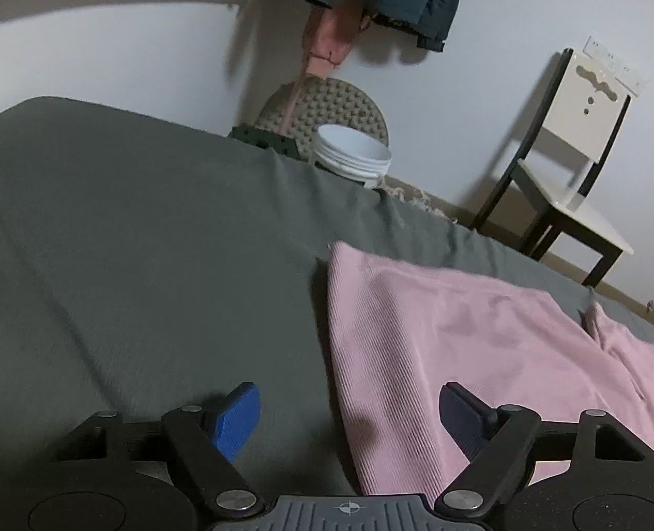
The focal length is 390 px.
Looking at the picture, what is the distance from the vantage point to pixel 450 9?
983 millimetres

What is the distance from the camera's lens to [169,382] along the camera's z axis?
156mm

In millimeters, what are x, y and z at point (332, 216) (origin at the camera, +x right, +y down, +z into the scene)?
(4, -39, 300)

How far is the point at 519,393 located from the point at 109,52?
0.672m

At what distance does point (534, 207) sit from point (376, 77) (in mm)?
743

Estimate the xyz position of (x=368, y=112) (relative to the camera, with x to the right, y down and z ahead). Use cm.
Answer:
(15.2, -58.9, 137.6)

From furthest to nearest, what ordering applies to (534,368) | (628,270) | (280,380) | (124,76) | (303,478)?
(628,270) > (124,76) > (534,368) > (280,380) > (303,478)

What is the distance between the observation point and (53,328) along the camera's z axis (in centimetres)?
15.0

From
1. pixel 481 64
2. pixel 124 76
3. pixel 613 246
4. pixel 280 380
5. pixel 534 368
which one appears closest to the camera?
pixel 280 380

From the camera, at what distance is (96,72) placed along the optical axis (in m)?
0.449

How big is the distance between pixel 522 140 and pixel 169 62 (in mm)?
1301

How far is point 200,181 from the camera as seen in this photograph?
284 mm

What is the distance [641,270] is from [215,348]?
85.10 inches

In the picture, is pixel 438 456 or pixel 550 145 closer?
pixel 438 456

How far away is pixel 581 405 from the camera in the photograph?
0.752 feet

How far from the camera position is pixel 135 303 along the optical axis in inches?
7.13

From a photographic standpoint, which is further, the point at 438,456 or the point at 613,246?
the point at 613,246

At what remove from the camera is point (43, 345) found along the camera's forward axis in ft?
0.463

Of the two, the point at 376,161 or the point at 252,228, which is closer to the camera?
the point at 252,228

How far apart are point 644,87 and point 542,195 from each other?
0.852 m

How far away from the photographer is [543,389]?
229mm

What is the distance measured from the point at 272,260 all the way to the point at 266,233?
0.089 ft

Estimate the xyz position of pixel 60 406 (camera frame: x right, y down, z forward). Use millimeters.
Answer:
(-115, 57, 125)
